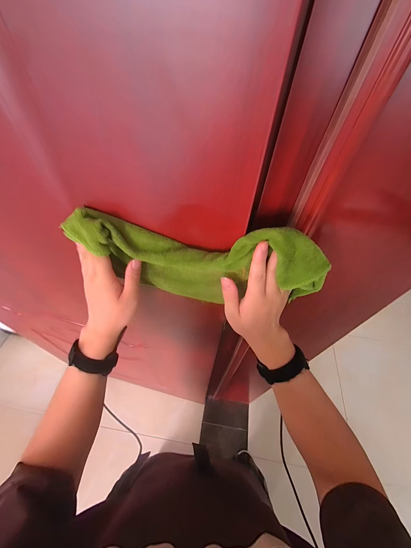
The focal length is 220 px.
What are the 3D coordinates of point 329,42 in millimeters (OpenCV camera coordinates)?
(88, -164, 159)

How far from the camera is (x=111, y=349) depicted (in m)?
0.325

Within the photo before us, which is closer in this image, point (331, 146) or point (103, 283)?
point (331, 146)

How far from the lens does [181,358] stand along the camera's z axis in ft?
3.719

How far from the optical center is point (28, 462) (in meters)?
0.293

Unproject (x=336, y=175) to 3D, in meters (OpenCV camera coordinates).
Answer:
(0.130, -0.098, 0.223)

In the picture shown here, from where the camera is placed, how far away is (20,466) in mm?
292

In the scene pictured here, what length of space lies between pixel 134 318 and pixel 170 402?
60.2cm

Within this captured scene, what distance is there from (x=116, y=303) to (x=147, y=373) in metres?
0.918

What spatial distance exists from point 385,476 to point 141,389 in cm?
175.0

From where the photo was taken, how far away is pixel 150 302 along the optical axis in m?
1.069

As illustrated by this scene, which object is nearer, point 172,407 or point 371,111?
point 371,111

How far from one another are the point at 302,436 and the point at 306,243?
292 millimetres

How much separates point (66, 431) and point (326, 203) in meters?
0.447

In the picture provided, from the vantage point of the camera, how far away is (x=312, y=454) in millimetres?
325

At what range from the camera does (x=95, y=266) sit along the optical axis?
282 mm

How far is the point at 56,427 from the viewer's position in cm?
30.5

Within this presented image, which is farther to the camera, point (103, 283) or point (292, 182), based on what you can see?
point (103, 283)

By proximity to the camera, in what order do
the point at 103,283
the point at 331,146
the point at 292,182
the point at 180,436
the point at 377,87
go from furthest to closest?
the point at 180,436, the point at 103,283, the point at 292,182, the point at 331,146, the point at 377,87

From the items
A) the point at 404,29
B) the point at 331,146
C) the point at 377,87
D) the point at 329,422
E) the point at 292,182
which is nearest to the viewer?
the point at 404,29

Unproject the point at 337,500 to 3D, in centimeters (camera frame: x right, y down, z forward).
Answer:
(16.1, 27.7, 27.3)

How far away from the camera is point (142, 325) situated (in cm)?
107.2

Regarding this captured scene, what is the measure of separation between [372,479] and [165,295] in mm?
913
